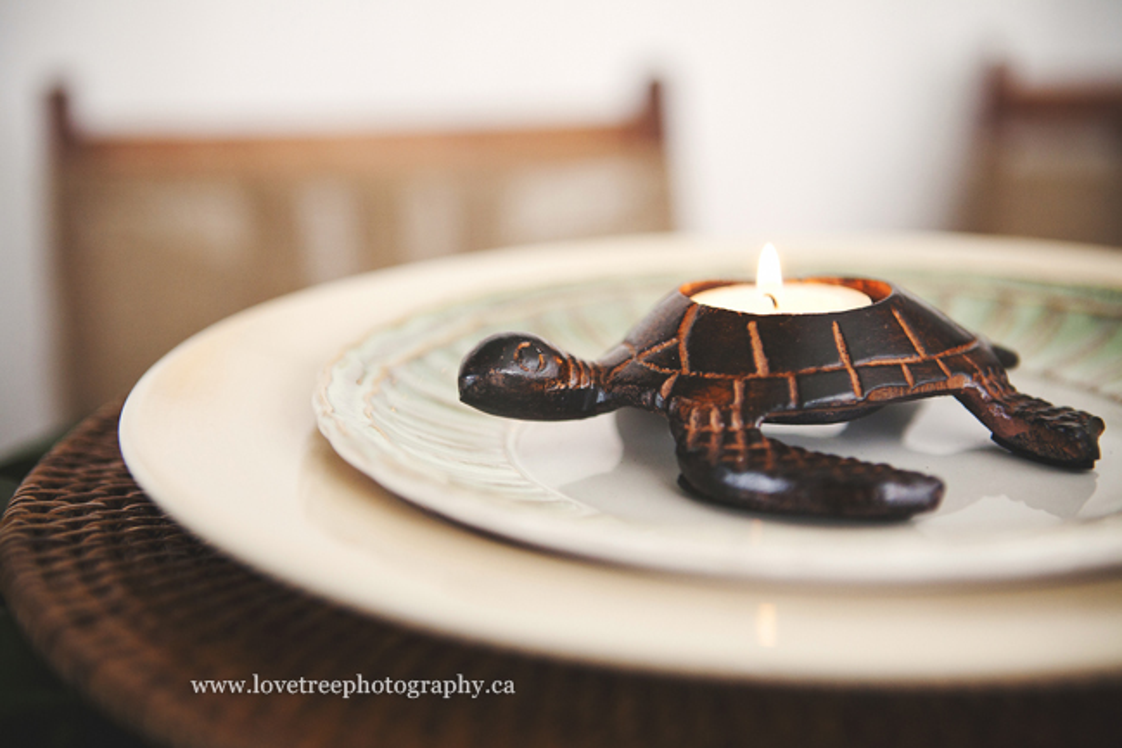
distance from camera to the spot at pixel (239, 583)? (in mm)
That's 209 mm.

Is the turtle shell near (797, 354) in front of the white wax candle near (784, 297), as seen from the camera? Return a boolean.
True

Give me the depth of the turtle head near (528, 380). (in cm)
23.8 cm or so.

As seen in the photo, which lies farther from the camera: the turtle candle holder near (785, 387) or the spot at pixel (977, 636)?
The turtle candle holder near (785, 387), I'd say.

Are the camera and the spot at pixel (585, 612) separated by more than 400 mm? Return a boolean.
False

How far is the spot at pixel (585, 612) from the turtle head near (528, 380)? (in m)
I'd say 0.074 m.

